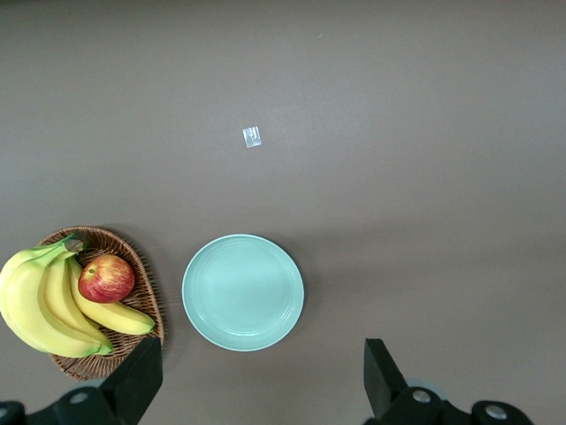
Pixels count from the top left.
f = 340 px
Looking down the gripper's axis, the fingertips are behind the tiny white scrap by 39.7 centimetres.
The plate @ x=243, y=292 is at a depth of 57.7 centimetres.
In the plane at right angles to the fingers, the tool must move to align with the tiny white scrap by 4.3 centimetres to the left and 15.3 centimetres up.
Relative to the end effector, the plate falls on the left.
